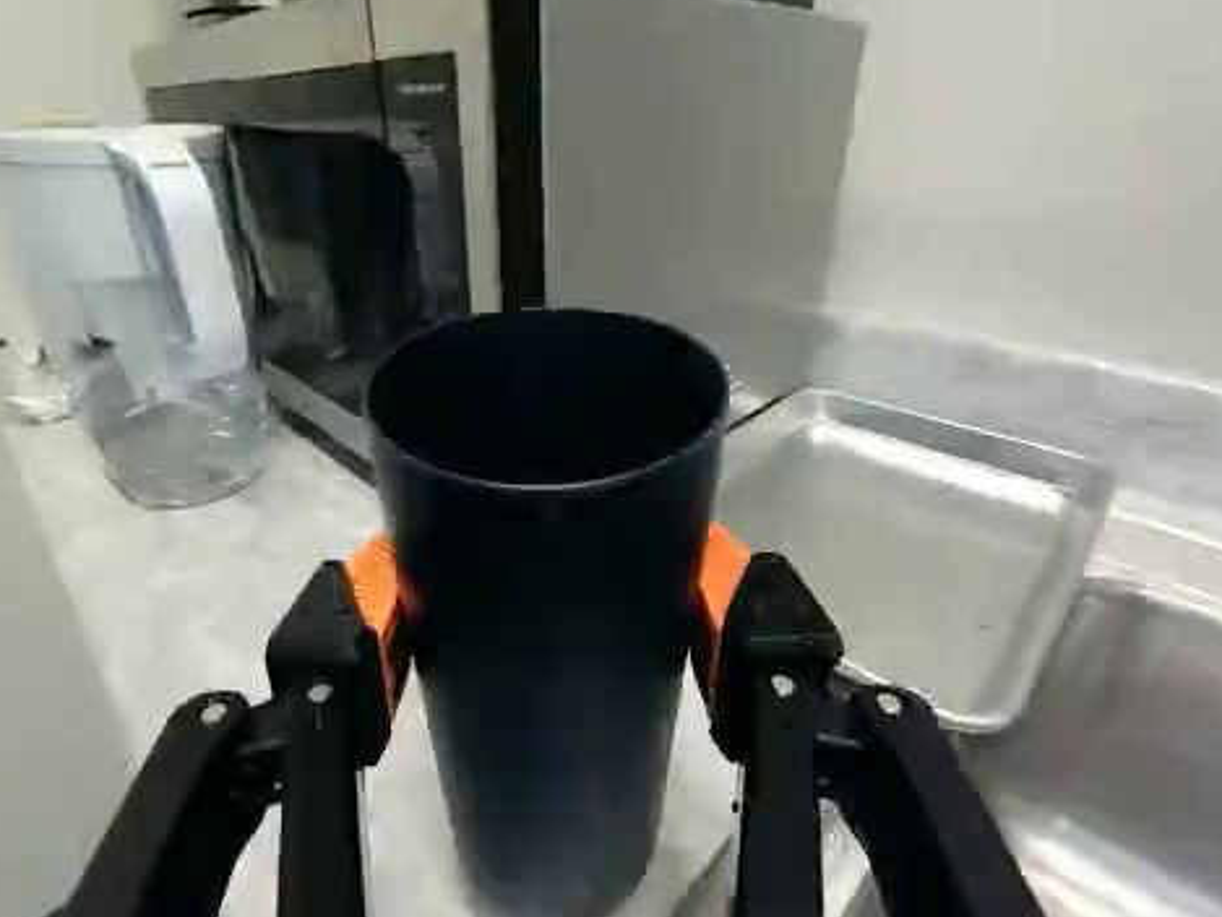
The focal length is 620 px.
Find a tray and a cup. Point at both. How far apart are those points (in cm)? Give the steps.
Tray: pixel (900, 537), depth ≈ 42.6 cm
Cup: pixel (548, 660), depth ≈ 11.9 cm
Gap across the image ≈ 24.6 cm
Depth gap = 42.6 − 11.9 = 30.7 cm
Straight-line distance = √(gap across the image² + depth gap²) = √(24.6² + 30.7²) = 39.3 cm
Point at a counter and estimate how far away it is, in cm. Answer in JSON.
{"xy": [160, 582], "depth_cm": 40.2}
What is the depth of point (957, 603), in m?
0.36
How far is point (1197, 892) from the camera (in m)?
0.37
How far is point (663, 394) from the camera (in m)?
0.17
